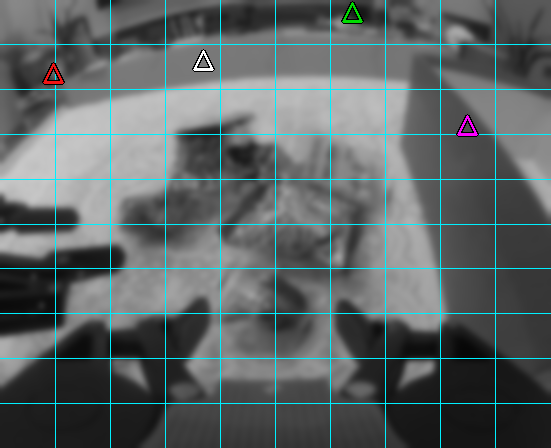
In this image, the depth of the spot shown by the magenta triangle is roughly 0.15m.
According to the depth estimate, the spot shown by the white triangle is 1.37m from the camera.
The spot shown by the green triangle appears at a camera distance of 1.33m.
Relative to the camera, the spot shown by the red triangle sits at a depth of 1.43m.
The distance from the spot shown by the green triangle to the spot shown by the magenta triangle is 1.66m.
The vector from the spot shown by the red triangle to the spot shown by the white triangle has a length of 1.17m.
